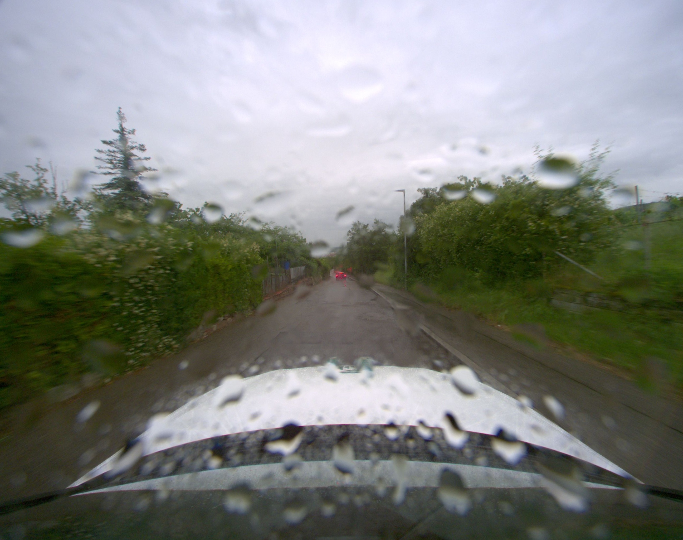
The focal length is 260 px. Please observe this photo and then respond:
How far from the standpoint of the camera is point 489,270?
318 inches

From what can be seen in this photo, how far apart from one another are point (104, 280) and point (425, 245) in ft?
35.2

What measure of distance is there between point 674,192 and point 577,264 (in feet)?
40.2

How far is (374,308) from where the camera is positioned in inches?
400

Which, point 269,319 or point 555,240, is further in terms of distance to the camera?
point 269,319

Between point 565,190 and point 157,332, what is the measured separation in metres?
9.17

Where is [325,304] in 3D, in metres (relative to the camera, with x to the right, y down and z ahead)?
(-0.95, 1.61, 11.52)

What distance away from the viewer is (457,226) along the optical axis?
8.75m

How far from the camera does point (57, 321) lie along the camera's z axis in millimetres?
3099

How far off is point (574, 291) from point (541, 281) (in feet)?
2.86

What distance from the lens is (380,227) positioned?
33.8m

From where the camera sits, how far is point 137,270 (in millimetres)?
4089

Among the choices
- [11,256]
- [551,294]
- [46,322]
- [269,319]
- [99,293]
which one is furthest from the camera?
[269,319]

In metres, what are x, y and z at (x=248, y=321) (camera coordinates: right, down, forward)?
(-3.00, 1.62, 7.86)

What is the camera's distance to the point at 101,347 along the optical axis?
11.9 feet

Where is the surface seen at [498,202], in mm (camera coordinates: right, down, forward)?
(3802, -1622, 6372)

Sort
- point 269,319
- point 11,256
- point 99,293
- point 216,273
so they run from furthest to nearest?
point 269,319 > point 216,273 > point 99,293 > point 11,256

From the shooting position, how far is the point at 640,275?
398 cm

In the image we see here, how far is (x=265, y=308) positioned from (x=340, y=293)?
7.59 meters

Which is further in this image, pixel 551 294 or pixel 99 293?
pixel 551 294

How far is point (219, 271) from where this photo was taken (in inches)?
276

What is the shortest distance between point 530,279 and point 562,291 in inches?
36.4

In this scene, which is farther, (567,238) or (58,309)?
(567,238)
